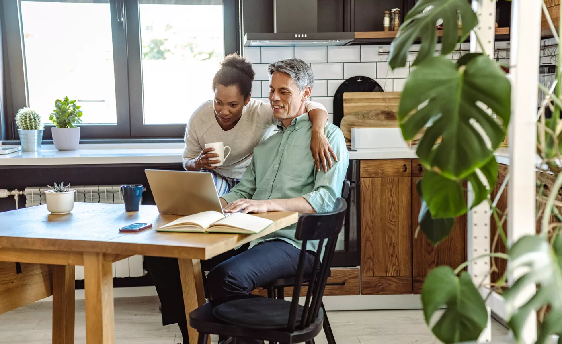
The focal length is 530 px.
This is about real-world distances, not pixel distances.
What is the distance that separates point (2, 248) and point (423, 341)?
1982 mm

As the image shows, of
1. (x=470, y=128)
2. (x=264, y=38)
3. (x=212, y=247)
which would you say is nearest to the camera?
(x=470, y=128)

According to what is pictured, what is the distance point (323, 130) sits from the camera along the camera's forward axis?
2.32 metres

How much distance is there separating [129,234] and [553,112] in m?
1.19

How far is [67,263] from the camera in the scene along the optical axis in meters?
1.57

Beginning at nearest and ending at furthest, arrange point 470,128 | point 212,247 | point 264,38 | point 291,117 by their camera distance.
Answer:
1. point 470,128
2. point 212,247
3. point 291,117
4. point 264,38

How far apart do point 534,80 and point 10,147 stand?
312cm

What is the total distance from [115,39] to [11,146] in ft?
3.14

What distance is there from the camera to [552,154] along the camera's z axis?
3.94 feet

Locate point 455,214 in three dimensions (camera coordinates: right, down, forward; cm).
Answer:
(36, 9, 108)

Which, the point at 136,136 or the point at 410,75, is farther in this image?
the point at 136,136

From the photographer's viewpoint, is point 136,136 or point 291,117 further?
point 136,136

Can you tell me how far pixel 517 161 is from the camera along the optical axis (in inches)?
46.5

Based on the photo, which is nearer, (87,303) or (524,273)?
(524,273)

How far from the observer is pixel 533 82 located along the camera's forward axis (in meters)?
1.17

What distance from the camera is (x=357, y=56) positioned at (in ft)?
11.8

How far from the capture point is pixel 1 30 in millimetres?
3477

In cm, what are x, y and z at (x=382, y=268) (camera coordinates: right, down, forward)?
(60, 57, 315)

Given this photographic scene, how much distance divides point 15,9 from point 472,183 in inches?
132

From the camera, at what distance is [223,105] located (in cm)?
252

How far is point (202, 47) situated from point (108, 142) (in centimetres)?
91

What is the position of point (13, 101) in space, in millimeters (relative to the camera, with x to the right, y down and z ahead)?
(-1771, -466, 3516)

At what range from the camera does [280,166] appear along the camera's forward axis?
239cm
